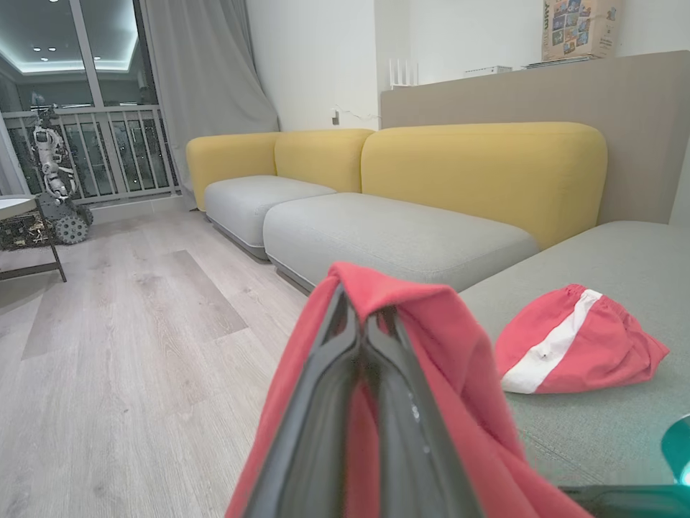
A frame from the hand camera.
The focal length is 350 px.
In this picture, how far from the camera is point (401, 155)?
1.68 meters
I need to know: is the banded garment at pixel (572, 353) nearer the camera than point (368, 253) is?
yep
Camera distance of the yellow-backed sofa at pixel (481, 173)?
1.32 meters
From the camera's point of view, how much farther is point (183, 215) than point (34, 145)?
0.68 meters
